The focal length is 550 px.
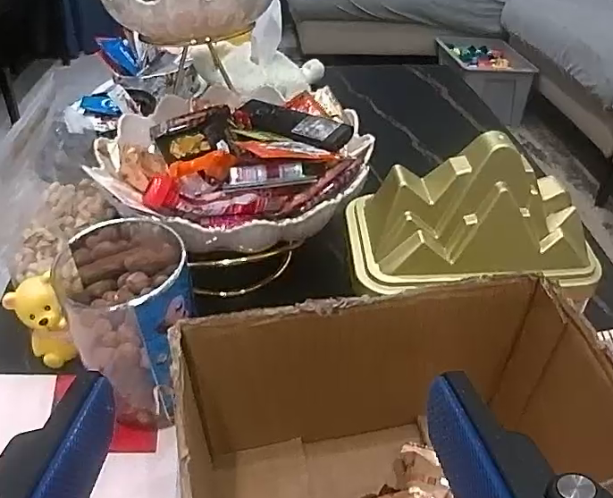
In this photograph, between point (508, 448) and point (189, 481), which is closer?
point (508, 448)

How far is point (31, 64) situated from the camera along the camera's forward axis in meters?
2.21

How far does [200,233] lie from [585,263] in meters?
0.32

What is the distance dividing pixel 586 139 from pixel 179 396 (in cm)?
177.2

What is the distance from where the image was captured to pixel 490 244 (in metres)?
0.39

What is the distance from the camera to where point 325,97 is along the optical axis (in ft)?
1.97

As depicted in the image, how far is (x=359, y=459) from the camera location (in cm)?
38.2

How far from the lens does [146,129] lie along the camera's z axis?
0.59 meters

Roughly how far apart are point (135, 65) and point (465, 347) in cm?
69.6

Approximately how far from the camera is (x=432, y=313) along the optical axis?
326 millimetres

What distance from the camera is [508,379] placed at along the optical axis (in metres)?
0.38

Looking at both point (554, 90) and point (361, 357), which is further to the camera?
point (554, 90)

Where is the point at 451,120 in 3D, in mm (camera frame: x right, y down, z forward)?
(235, -205, 846)

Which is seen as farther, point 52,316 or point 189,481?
point 52,316

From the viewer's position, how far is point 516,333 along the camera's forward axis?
359 millimetres

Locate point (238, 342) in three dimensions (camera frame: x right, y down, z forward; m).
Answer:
(-0.038, 0.053, 0.308)

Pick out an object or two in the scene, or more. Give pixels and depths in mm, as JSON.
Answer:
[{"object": "yellow bear toy", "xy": [45, 317], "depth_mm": 427}, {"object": "table", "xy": [419, 95], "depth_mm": 922}, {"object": "cardboard box", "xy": [412, 434], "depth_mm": 398}]

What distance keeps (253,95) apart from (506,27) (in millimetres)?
1391
